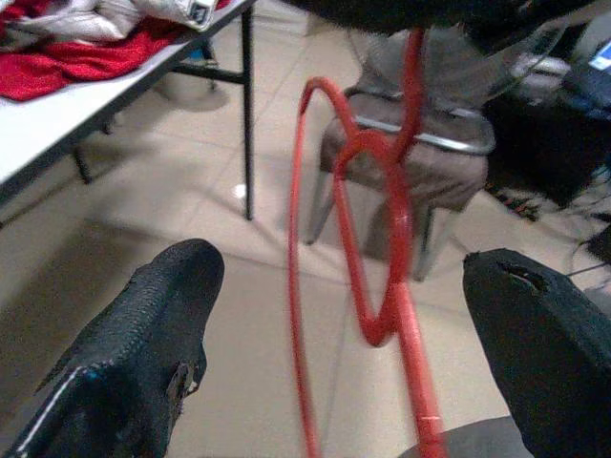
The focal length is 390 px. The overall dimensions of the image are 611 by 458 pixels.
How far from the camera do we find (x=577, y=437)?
0.208 feet

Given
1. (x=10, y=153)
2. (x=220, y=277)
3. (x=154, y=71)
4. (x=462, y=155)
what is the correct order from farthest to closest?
(x=462, y=155) > (x=154, y=71) > (x=10, y=153) > (x=220, y=277)

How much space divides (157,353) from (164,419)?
1.5cm

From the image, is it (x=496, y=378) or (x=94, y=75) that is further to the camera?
(x=94, y=75)

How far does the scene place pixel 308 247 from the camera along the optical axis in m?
1.228

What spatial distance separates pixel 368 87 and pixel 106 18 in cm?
76.8

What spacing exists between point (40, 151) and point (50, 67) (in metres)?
0.127

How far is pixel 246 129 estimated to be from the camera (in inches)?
41.81

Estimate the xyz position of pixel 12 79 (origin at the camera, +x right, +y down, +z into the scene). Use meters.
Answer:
(-0.277, -0.141, 0.361)

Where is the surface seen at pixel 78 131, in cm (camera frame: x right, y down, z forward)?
(-19.8, -8.5, 33.0)

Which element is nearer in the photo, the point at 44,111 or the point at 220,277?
the point at 220,277

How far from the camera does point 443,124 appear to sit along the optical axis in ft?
3.390

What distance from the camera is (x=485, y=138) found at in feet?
3.301

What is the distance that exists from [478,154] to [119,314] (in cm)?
101.8

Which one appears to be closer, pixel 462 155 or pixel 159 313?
pixel 159 313

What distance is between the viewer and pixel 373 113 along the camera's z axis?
101.4 cm

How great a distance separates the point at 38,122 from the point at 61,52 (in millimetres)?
124

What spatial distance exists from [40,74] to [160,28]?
0.173 meters

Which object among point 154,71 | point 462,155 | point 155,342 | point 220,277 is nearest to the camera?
point 155,342

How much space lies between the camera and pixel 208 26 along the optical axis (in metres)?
0.548

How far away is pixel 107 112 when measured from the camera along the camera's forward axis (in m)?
0.360

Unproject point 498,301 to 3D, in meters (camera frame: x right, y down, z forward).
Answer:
(0.040, 0.015, 0.084)

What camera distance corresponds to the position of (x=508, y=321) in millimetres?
80
